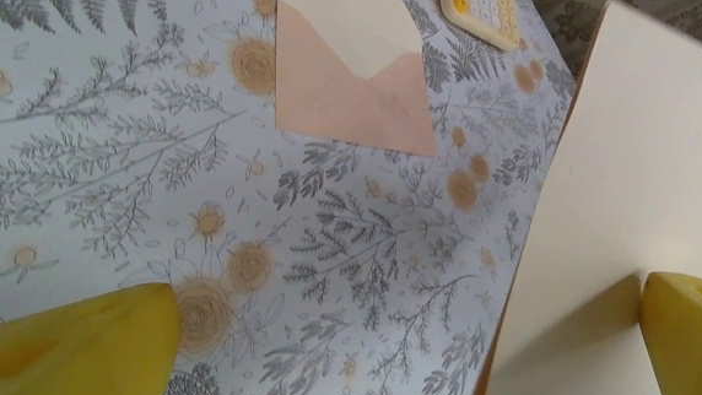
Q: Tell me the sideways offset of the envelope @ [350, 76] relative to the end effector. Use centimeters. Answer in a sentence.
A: The sideways correction needed to align the end effector with the envelope @ [350, 76] is 4.3 cm to the left.
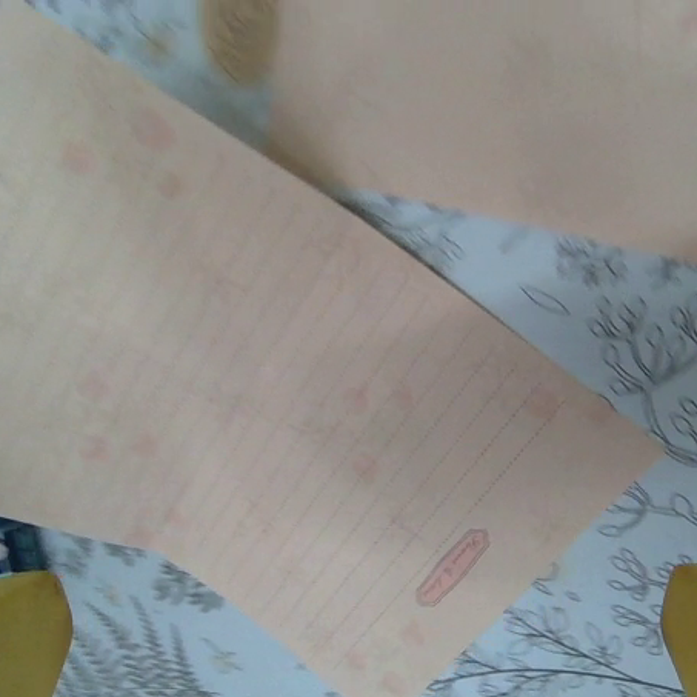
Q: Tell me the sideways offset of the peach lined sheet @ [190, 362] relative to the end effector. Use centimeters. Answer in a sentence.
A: The sideways correction needed to align the end effector with the peach lined sheet @ [190, 362] is 5.3 cm to the left.
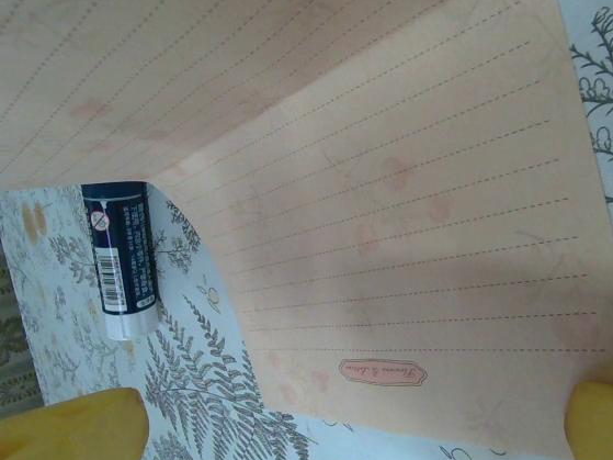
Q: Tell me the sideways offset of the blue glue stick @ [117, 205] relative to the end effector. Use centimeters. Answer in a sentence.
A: The sideways correction needed to align the end effector with the blue glue stick @ [117, 205] is 10.9 cm to the left.
